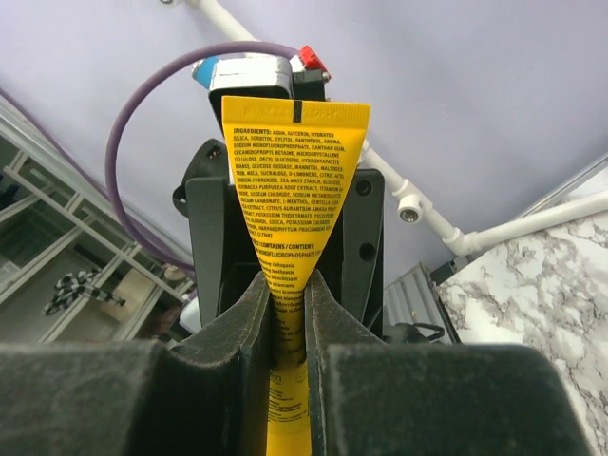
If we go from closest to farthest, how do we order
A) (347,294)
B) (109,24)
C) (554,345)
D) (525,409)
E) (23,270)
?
1. (525,409)
2. (347,294)
3. (554,345)
4. (109,24)
5. (23,270)

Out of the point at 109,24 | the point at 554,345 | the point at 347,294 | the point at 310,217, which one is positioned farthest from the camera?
the point at 109,24

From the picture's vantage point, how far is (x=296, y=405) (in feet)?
0.436

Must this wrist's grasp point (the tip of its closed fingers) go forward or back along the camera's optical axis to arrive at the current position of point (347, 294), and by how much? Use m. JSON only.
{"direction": "forward", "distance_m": 0.025}

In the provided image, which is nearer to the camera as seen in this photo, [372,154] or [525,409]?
[525,409]

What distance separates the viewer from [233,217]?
0.649 feet

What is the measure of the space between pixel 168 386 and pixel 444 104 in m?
0.609

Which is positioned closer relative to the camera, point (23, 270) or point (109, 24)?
point (109, 24)

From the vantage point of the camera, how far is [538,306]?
0.468 metres

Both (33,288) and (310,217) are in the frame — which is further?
(33,288)

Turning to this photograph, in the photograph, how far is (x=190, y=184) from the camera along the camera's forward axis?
0.193 meters

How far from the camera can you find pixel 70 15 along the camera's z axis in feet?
1.722

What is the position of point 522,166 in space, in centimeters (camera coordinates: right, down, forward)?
(35.4, -10.5, 60.7)

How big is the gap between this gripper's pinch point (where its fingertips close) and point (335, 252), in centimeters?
6.1

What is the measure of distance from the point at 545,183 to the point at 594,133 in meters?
0.099

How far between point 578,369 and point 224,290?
40.1 centimetres

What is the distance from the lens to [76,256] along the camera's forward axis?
8.391 ft

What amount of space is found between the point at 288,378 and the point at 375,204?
96 mm

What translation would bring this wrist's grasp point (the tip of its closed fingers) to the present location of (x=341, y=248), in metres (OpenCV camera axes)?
(0.025, -0.010, 0.054)

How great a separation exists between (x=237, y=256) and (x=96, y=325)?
2.558 m

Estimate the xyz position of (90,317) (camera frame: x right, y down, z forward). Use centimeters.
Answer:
(-137.0, 55.1, 233.6)

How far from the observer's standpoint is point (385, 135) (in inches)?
23.28

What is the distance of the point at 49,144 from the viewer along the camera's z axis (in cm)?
60.4

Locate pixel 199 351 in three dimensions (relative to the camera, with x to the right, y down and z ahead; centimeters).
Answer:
(-2.1, 2.4, 7.3)

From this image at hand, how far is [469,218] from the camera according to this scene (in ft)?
2.150

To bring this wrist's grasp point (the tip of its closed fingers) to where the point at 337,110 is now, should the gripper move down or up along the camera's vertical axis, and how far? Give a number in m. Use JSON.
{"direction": "up", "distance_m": 0.055}

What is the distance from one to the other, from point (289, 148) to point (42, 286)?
109.19 inches
